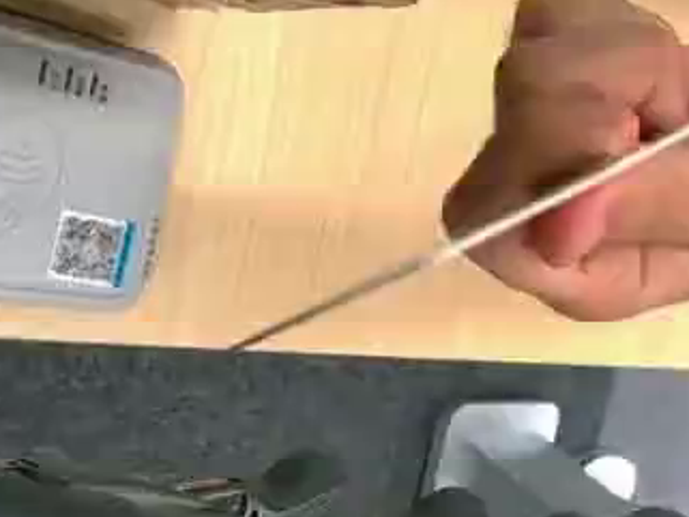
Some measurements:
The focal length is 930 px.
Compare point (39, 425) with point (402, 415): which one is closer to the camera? point (39, 425)
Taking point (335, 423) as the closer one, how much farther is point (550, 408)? 0.24 m
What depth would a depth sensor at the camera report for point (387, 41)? 0.39 m
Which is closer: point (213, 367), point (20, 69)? point (20, 69)
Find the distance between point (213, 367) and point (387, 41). 0.90 m
